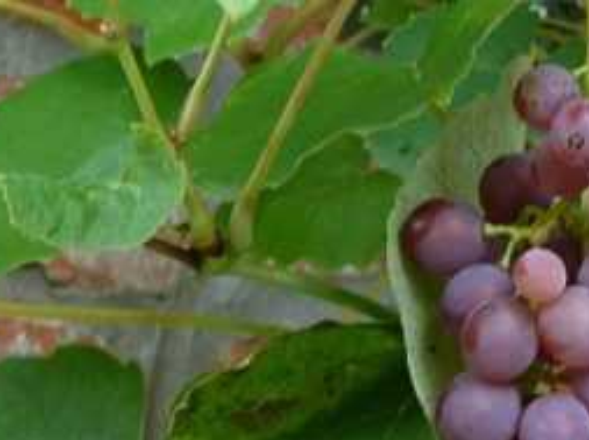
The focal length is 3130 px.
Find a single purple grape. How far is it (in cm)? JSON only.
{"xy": [478, 415], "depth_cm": 65.3}
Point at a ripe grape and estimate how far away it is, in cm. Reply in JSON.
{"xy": [443, 236], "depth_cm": 67.6}
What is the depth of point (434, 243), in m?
0.676
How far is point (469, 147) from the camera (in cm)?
70.8
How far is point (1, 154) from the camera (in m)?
0.833
